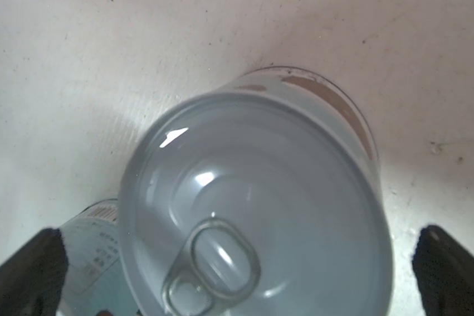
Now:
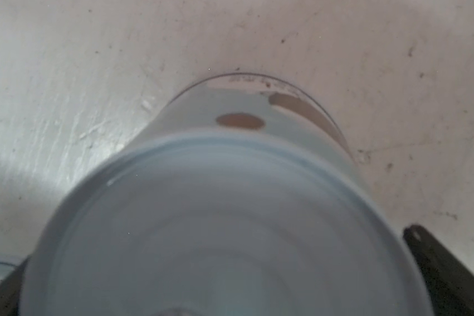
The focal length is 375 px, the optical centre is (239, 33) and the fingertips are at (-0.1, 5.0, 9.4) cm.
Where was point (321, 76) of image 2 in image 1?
[398, 73]
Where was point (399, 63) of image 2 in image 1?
[472, 67]
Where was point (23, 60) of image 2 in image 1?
[155, 47]
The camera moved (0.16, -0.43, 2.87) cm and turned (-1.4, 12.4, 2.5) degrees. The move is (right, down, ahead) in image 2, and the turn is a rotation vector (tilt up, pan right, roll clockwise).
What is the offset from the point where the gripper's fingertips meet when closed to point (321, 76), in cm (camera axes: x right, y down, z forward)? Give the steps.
Same point in image 1: (398, 73)
Lens distortion: small
With the camera's turn undone = (398, 73) rotated by (1.4, -12.4, -2.5) degrees = (310, 57)
Disparity in y = 57 - 76 = -19 px
Pixels from centre = 57 - 33 = 24 px
Depth = (focal length · move down - pixels from centre · move ahead) / disparity = (375 · (-0.43) - 24 · 2.87) / (-19) = (-161.25 - 68.88) / (-19) = -230.13 / (-19) = 12.1 cm
Right of the camera = (x - centre x) · depth / focal length = (321 - 239) · 12.1 / 375 = 2.6 cm
Down from the camera = (y - centre y) · depth / focal length = (76 - 33) · 12.1 / 375 = 1.4 cm
From the fingertips = (right, down, depth) - fingertips = (2.6, 1.4, 12.1) - (-0.1, 5.0, 9.4) = (2.7, -3.6, 2.7) cm
Between the fingers? no
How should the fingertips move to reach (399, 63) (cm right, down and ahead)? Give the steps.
Same point in image 1: (472, 67)
Lens distortion: small
With the camera's turn undone = (472, 67) rotated by (1.4, -12.4, -2.5) degrees = (372, 47)
Disparity in x = 372 - 399 = -27 px
Pixels from centre = 372 - 239 = 133 px
Depth = (focal length · move right - pixels from centre · move ahead) / disparity = (375 · 0.16 - 133 · 2.87) / (-27) = (60 - 381.71) / (-27) = -321.71 / (-27) = 11.9 cm
Right of the camera = (x - centre x) · depth / focal length = (399 - 239) · 11.9 / 375 = 5.1 cm
Down from the camera = (y - centre y) · depth / focal length = (63 - 33) · 11.9 / 375 = 1.0 cm
From the fingertips = (right, down, depth) - fingertips = (5.1, 1.0, 11.9) - (-0.1, 5.0, 9.4) = (5.2, -4.0, 2.5) cm
Between the fingers? no
